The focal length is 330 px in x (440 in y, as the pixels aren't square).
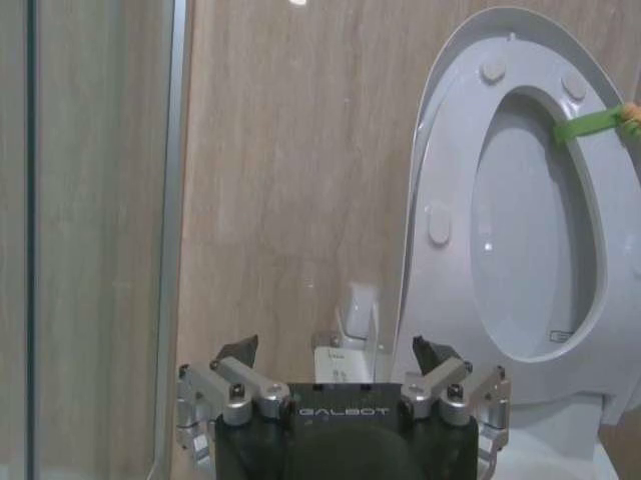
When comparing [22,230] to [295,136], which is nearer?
[22,230]

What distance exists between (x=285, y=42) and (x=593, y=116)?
0.576 m

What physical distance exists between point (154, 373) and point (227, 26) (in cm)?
57.5

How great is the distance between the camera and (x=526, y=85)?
507 mm

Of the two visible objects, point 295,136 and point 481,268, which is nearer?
point 481,268

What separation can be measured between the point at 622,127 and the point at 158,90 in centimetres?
79.9

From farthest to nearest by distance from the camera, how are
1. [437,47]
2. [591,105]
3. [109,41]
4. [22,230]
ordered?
[437,47] > [591,105] > [109,41] > [22,230]

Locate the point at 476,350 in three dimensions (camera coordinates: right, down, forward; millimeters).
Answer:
(212, 110, 448)

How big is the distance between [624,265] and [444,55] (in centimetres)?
35.8

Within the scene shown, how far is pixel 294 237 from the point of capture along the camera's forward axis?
2.474 feet

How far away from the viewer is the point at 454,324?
1.445ft

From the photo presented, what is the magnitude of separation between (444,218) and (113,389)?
0.583 metres

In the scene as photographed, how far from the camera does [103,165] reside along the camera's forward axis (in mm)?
455

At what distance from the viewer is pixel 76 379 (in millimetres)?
436

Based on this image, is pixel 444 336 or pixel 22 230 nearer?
pixel 22 230

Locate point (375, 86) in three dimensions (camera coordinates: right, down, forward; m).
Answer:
(0.116, -0.267, 0.726)

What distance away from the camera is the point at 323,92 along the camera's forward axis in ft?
2.369

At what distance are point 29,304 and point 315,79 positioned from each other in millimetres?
578

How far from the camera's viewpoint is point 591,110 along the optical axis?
0.513 meters

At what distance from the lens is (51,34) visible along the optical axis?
32.9 centimetres

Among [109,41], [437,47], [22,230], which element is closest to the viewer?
[22,230]

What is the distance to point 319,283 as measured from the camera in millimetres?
769

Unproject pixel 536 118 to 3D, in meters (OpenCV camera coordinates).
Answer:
(0.358, -0.159, 0.539)
